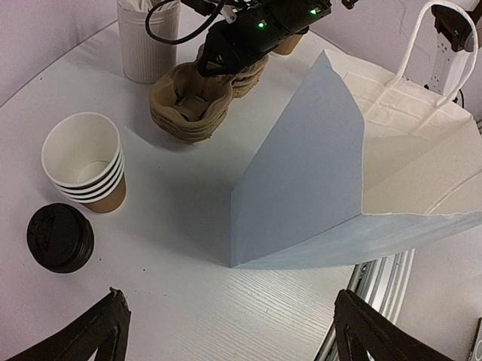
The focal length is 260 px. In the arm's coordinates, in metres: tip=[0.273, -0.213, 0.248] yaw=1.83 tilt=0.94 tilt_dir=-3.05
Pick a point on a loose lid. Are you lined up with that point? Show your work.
Loose lid: pixel (61, 238)
Where the gripper would land if lowered vertically: (193, 301)
Gap right in the picture ≈ -0.174 m
Gap up in the picture ≈ 0.058 m
Picture right, in the arm's axes = (cos(yaw), sin(yaw)) = (cos(1.83), sin(1.83)) = (-0.256, 0.967)
Picture up, in the arm's axes = (-sin(yaw), cos(yaw)) = (-0.967, -0.256)
Move = gap right × picture right + gap up × picture up = -0.174 × (-0.256, 0.967) + 0.058 × (-0.967, -0.256) = (-0.012, -0.183) m
Goal = tip + move = (0.273, -0.213) + (-0.012, -0.183) = (0.261, -0.396) m
Distance to move = √((-0.012)² + (-0.183)²) = 0.183 m
Lined up (within 0.02 m)? 0.183 ≥ 0.02, so no
